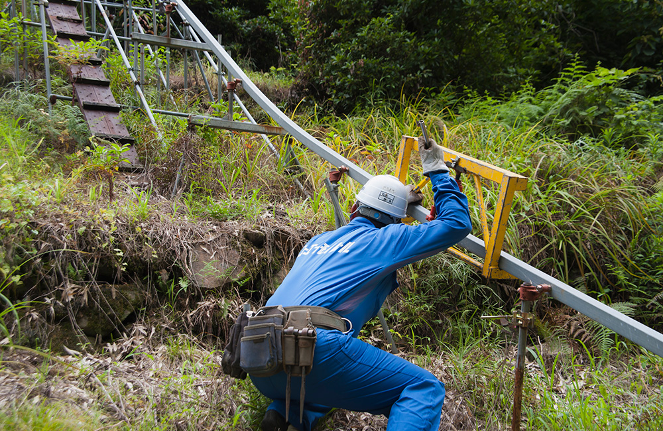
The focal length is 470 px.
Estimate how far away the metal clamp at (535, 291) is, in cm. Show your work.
Opposite edges: (519, 288), (550, 291)
Real size: about 15.8 cm
Size in the image = sqrt((550 - 519)^2 + (291 - 288)^2) = 31 px
Depth = focal length * real size / size in the image = 470 * 15.8 / 31 = 239.5 cm
